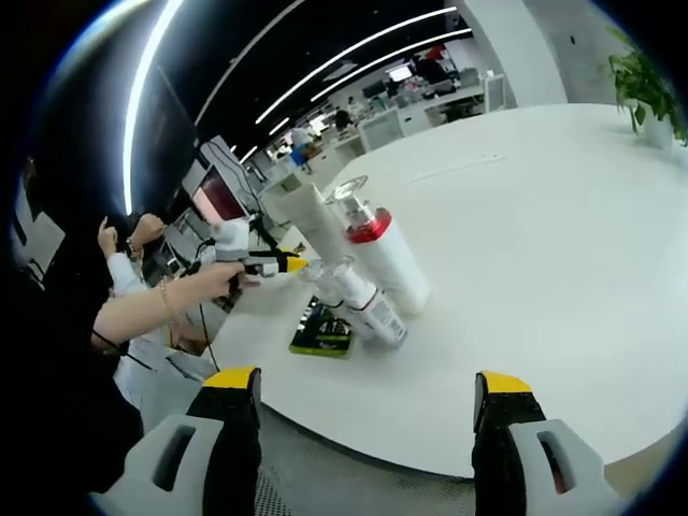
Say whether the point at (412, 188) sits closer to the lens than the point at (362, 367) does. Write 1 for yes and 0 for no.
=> 0
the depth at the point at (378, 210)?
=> The distance between the lens and the point at (378, 210) is 0.206m.
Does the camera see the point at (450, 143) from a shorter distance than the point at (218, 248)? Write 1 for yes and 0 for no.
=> 0
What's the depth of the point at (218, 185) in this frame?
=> Along the camera's viewing axis, the point at (218, 185) is 0.647m out.
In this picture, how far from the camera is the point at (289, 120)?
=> From the lens, the point at (289, 120) is about 4.411m away.
